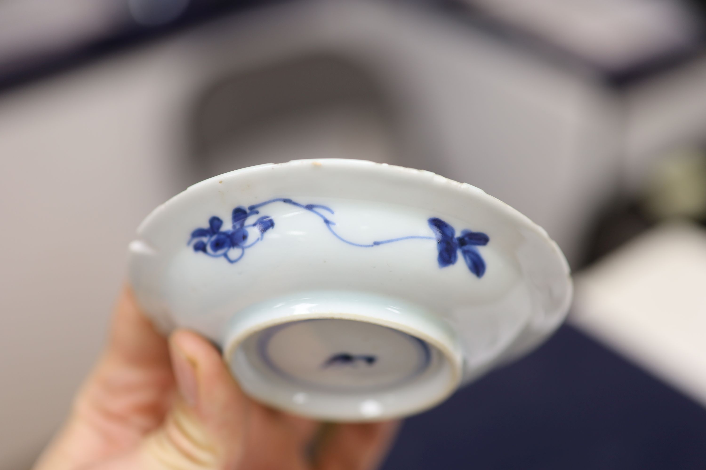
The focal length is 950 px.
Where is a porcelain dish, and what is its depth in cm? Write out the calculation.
Pixel: (348, 282)
Endpoints: (129, 265), (567, 300)
Apparent span = sqrt((567 - 129)^2 + (300 - 265)^2) = 439 px
Physical span: about 11.3 cm
Depth = focal length * physical span / apparent span = 950 * 11.3 / 439 = 24.5 cm
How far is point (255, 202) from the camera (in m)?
0.237
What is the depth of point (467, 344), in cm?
26.7
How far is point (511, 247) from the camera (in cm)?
24.1
